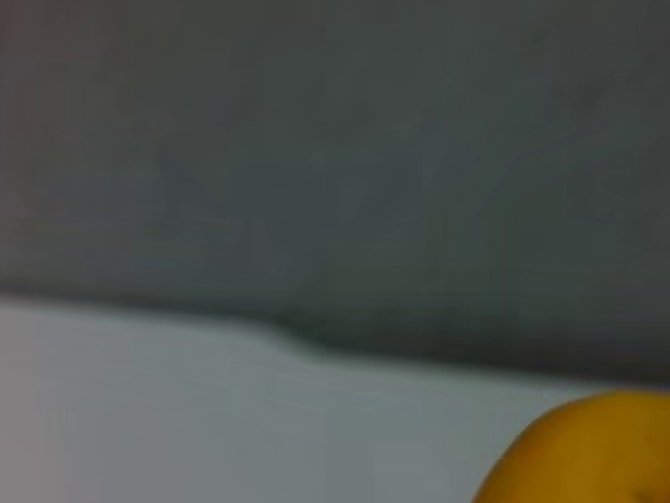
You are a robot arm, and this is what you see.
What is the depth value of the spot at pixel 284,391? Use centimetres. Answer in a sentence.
The depth is 53.3 cm.
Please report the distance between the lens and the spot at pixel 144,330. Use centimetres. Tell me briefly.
Somewhere near 56.5 cm.
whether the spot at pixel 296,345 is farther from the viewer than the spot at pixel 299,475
yes
